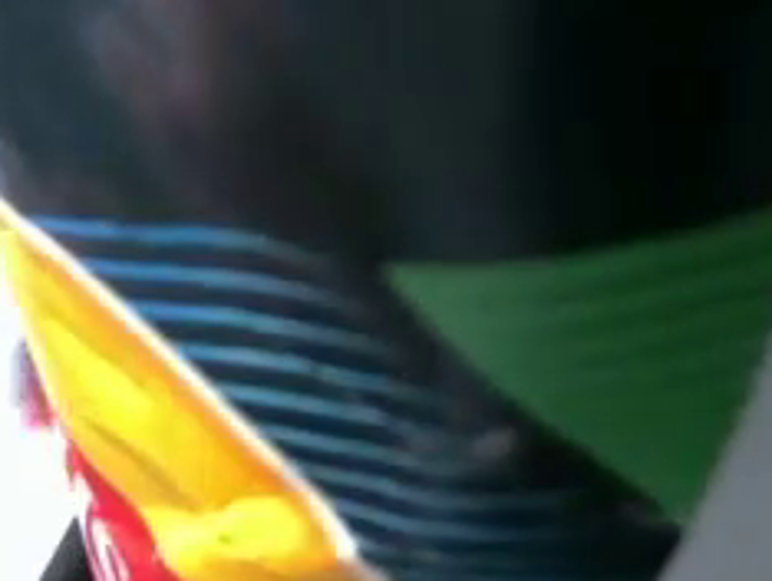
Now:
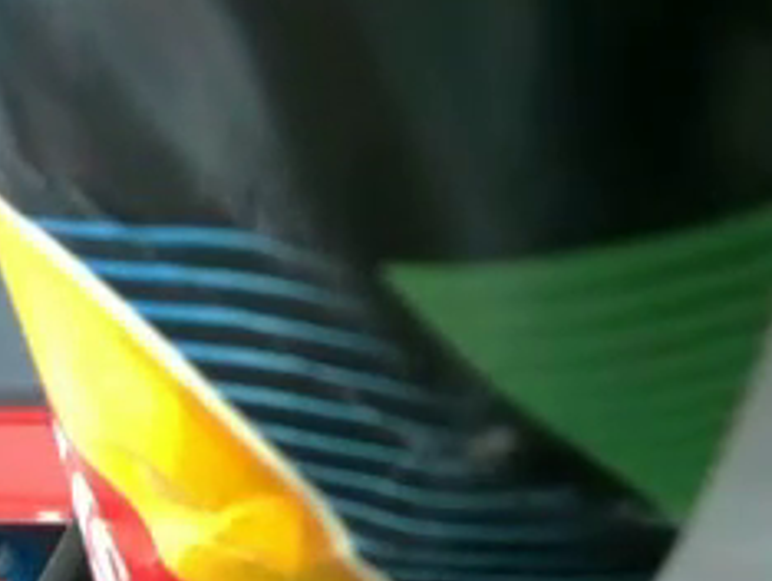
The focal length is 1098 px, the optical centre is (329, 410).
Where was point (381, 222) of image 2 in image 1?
on the gripper
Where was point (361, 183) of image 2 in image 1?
on the gripper
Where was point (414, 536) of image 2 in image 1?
on the gripper
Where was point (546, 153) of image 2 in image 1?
on the gripper
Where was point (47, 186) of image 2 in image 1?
on the gripper
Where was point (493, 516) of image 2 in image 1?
on the gripper
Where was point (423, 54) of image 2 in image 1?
on the gripper
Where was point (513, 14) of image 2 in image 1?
on the gripper
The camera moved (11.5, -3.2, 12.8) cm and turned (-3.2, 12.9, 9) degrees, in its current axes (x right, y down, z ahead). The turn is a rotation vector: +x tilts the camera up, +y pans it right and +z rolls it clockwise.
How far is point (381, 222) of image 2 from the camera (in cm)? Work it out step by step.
Match in image 1: it moves with the camera, so can't triangulate
Depth by eye: about 3.7 cm
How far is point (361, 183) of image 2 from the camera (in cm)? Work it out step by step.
Match in image 1: it moves with the camera, so can't triangulate
Depth by eye: about 3.6 cm
